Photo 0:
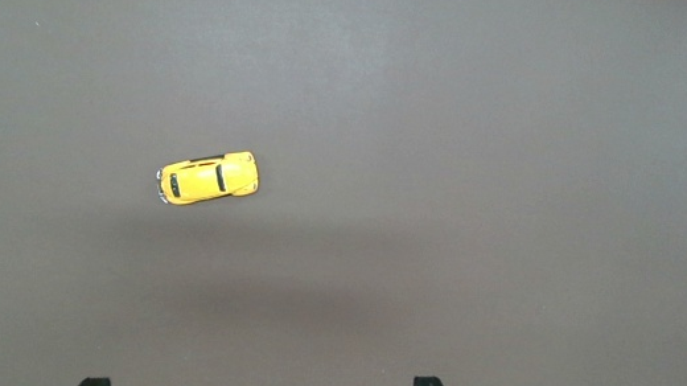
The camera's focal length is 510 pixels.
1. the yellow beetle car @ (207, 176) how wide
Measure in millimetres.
42
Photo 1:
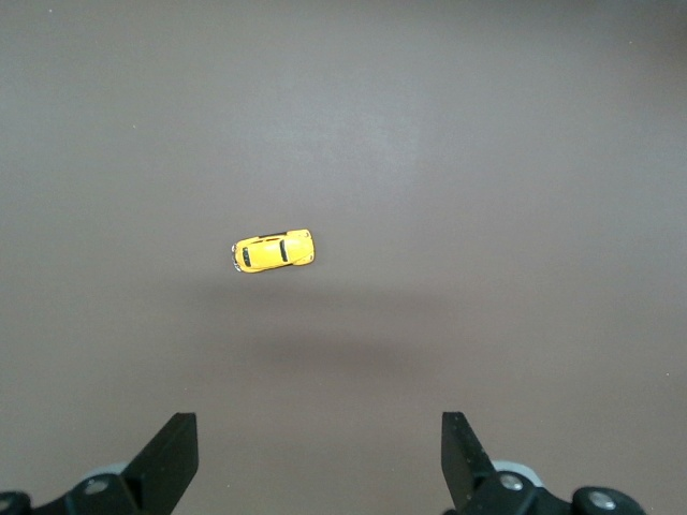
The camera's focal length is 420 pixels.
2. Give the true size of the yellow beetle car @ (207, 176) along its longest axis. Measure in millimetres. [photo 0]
107
